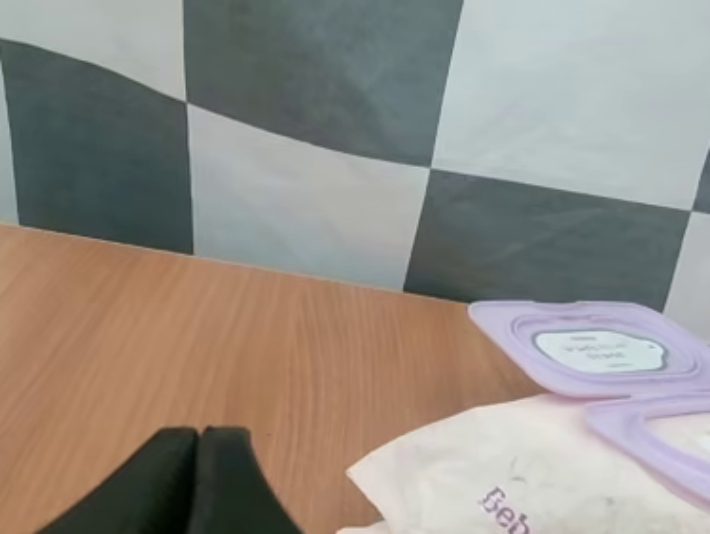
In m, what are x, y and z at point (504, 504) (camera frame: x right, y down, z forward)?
(0.047, 0.074, 0.229)

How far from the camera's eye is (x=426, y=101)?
419 mm

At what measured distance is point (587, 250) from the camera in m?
0.444

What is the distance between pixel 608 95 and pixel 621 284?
0.109 meters

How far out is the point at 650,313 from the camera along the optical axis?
13.83 inches

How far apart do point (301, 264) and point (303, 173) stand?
5.8 centimetres

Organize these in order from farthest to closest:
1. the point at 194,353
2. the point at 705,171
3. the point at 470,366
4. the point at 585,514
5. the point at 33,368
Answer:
the point at 705,171
the point at 470,366
the point at 194,353
the point at 33,368
the point at 585,514

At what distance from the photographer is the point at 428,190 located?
433 mm

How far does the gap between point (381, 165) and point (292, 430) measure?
6.75 inches

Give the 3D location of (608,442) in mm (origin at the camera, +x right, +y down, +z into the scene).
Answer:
(79, 55, 234)

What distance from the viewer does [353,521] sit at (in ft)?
0.938

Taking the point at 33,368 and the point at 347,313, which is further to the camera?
the point at 347,313

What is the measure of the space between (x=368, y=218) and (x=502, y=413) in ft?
0.665

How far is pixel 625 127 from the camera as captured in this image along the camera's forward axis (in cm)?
42.9

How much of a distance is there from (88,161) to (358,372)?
0.221 meters

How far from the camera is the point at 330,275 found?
0.459m

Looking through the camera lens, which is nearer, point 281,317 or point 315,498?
point 315,498

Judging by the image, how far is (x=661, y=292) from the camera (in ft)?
1.478

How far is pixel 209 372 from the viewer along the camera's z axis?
1.158 ft

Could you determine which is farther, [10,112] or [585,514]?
[10,112]

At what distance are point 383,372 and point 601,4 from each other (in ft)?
0.738

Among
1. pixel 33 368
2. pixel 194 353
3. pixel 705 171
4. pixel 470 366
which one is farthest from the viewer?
pixel 705 171

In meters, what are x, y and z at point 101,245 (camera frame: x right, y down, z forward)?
(-0.155, -0.013, 0.442)
